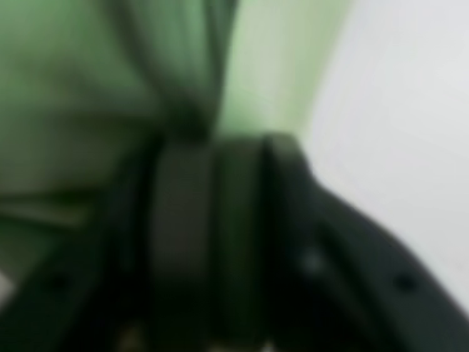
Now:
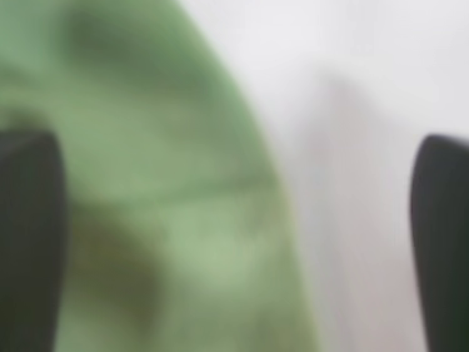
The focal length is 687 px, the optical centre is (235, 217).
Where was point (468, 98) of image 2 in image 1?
out of view
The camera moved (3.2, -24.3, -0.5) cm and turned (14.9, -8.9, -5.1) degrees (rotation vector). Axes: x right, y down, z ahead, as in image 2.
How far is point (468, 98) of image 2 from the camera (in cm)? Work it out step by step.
Same point in image 1: out of view, so can't triangulate
Estimated depth: about 15.6 cm
